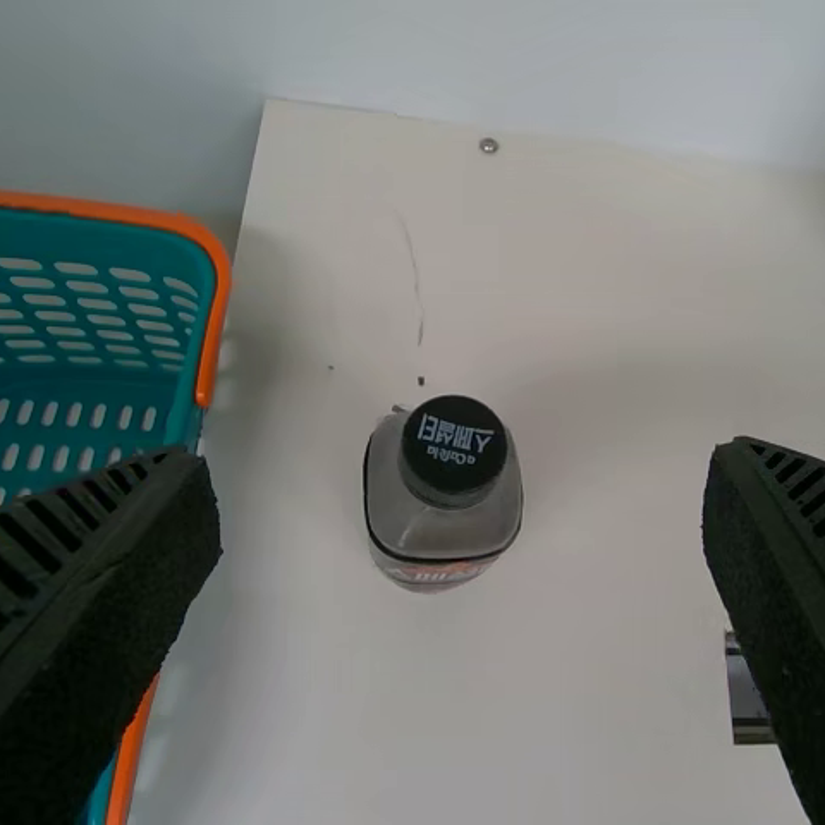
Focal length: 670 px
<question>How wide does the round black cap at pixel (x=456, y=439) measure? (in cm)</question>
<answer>4 centimetres</answer>
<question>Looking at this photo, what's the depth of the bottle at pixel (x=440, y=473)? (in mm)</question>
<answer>236 millimetres</answer>
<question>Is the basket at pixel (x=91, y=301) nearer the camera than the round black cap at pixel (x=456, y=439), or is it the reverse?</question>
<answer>the round black cap</answer>
